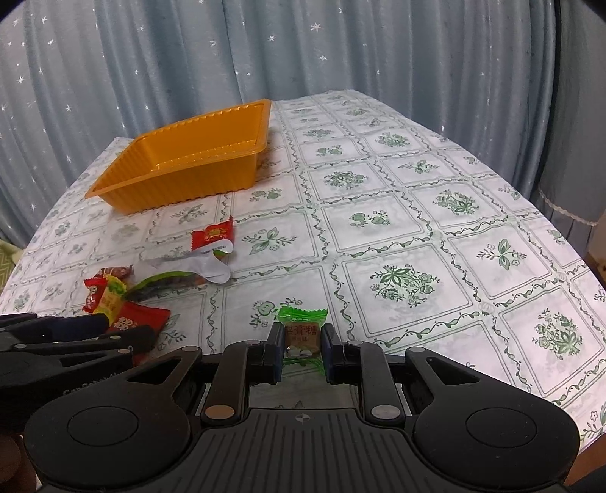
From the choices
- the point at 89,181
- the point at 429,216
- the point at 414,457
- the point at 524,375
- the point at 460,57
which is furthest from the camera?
the point at 460,57

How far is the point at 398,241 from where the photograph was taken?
0.800 feet

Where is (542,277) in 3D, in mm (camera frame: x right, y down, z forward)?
(210, 13, 181)

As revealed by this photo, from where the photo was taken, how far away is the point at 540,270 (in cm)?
18.6

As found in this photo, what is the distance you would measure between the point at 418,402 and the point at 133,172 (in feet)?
1.68

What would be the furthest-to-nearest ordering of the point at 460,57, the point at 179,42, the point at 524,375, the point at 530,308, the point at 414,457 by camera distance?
the point at 460,57
the point at 179,42
the point at 530,308
the point at 524,375
the point at 414,457

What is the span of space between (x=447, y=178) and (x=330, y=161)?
0.521ft

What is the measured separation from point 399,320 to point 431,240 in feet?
0.30

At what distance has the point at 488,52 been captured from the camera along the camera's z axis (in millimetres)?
689

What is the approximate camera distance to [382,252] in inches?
9.33

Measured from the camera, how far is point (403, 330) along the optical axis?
18.1cm

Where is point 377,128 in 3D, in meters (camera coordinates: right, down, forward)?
(0.129, -0.230, 0.437)

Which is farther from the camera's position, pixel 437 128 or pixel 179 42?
pixel 437 128

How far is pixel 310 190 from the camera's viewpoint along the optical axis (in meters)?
0.33

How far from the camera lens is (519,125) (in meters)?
0.82

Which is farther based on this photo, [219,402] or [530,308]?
[530,308]

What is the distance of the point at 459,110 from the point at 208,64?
35.22 inches

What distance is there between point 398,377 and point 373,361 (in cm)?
1.3

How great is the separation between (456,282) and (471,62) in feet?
3.49

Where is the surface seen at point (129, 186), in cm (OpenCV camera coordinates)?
(-22.9, -10.0, 31.6)

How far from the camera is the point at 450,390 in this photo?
6.0 cm

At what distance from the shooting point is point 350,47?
2.135 feet

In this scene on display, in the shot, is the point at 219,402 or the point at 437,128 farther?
the point at 437,128
